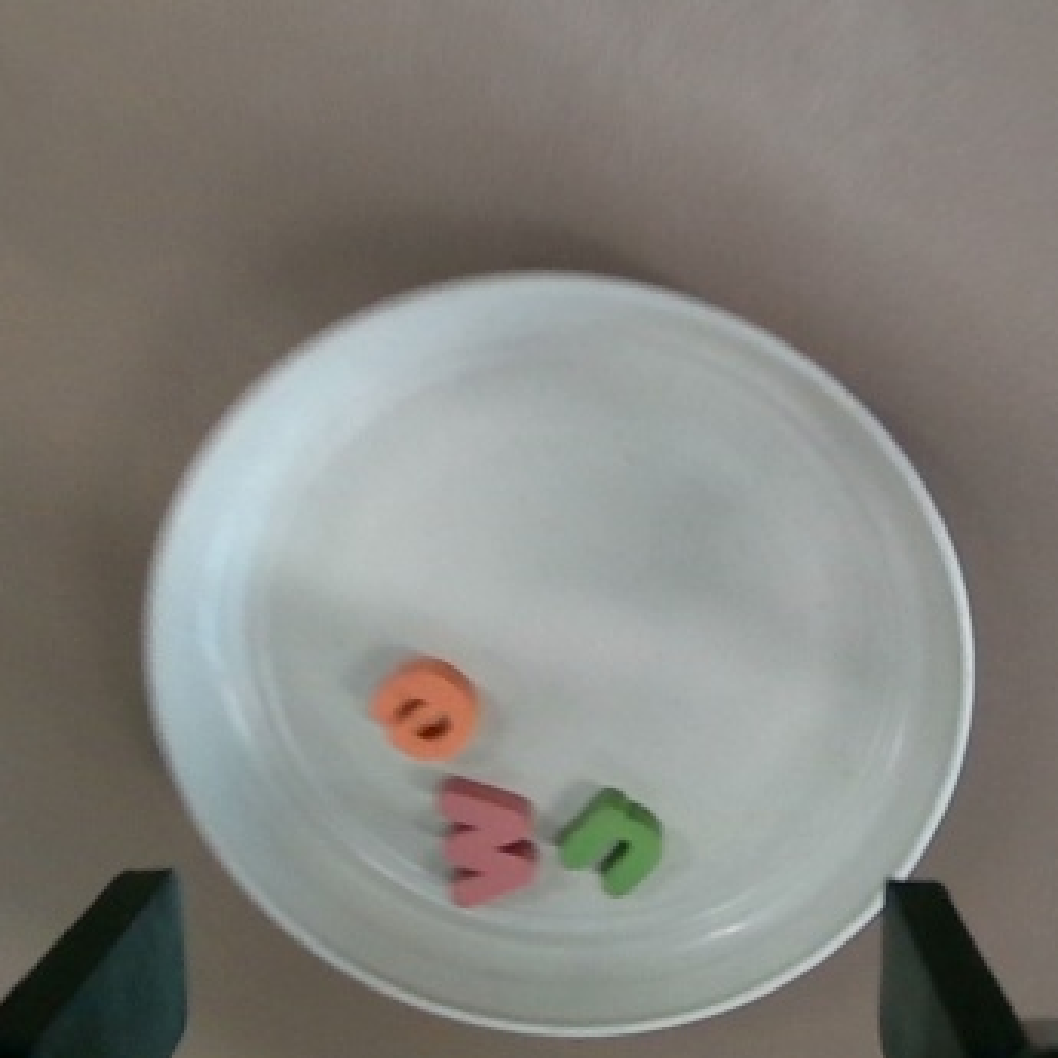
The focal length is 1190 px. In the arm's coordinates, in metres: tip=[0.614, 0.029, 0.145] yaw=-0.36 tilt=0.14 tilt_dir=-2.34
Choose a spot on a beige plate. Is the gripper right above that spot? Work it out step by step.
Beige plate: pixel (617, 495)
Spot straight below the gripper: (604, 572)
Offset right in the picture ≈ 0.004 m
Offset up in the picture ≈ 0.021 m
Picture right, in the arm's axes = (cos(yaw), sin(yaw)) = (cos(-0.36), sin(-0.36)) = (0.936, -0.352)
Picture up, in the arm's axes = (-sin(yaw), cos(yaw)) = (0.352, 0.936)
Move = offset right * picture right + offset up * picture up = 0.004 * (0.936, -0.352) + 0.021 * (0.352, 0.936) = (0.011, 0.018) m
Target = tip + move = (0.614, 0.029) + (0.011, 0.018) = (0.625, 0.047) m
Length of the move = sqrt(0.011^2 + 0.018^2) = 0.021 m
Lined up (within 0.02 m)? 0.021 >= 0.02, so no
